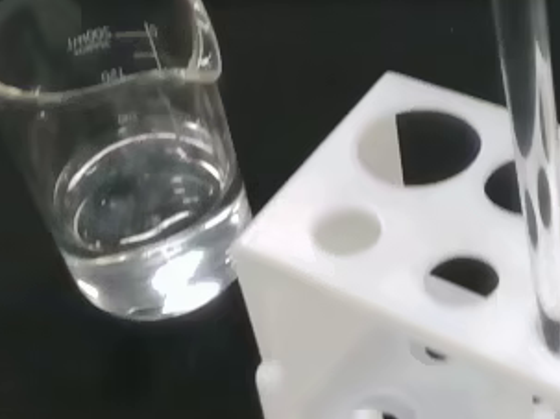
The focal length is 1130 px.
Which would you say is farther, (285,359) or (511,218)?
(285,359)

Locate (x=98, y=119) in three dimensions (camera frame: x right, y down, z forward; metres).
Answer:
(-0.051, -0.025, 0.317)

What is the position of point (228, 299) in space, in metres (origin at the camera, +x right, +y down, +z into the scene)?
(-0.017, 0.030, 0.375)

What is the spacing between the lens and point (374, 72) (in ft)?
1.461

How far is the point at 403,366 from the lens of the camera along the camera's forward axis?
0.332 m

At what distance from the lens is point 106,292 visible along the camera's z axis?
1.213 feet

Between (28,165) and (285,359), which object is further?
(28,165)

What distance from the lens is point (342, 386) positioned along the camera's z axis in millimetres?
313

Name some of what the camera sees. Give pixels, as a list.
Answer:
- glass rod (523, 74)

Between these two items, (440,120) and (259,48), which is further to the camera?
(259,48)

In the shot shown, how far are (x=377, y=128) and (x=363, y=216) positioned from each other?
1.29 inches

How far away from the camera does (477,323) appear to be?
0.790 ft

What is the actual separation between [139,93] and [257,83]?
0.476 feet

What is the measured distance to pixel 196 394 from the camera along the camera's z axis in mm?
350

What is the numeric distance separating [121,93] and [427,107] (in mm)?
83

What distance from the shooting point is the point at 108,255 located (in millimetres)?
358

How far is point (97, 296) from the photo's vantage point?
37.4 centimetres

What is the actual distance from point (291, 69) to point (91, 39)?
0.363 feet
